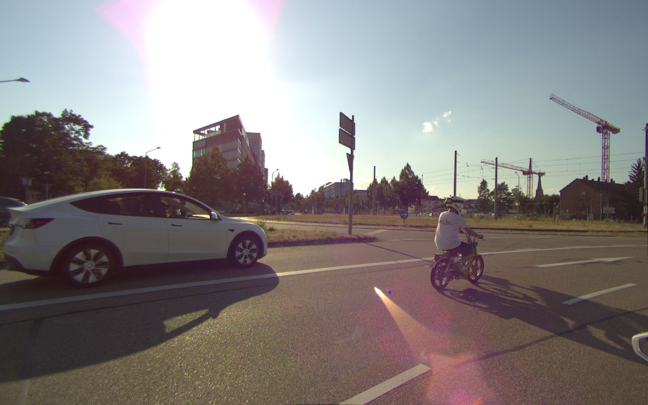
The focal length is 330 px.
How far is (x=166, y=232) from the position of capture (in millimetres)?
6229

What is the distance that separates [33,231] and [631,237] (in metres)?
23.5

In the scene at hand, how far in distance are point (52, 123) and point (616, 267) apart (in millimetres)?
64643

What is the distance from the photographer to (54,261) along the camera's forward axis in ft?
16.5

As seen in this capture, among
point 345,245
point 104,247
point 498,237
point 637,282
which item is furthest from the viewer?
point 498,237

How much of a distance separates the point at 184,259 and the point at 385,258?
505cm

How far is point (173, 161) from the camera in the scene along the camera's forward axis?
187 feet

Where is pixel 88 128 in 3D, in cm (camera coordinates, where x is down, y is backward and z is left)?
(-1189, -5359, 3840)

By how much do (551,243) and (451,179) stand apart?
3025 centimetres

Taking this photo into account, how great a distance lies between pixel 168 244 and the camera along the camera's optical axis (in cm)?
628

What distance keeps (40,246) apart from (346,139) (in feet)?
35.9

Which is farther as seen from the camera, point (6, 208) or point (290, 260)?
point (290, 260)

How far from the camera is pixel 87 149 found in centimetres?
7695

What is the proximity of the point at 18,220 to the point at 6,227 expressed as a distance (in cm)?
16

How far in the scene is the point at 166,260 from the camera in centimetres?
627

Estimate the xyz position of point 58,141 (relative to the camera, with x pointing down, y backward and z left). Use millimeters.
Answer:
(-8857, -48594, 39166)

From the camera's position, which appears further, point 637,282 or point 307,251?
point 307,251

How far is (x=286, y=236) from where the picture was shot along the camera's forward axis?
11.8 meters

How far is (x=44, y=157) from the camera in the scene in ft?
161

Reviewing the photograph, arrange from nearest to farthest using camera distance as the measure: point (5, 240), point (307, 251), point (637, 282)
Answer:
point (5, 240), point (637, 282), point (307, 251)

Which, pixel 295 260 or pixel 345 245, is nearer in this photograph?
pixel 295 260

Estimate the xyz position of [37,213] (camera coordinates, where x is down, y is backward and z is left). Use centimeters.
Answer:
(12, -503, 437)

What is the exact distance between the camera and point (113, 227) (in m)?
5.64
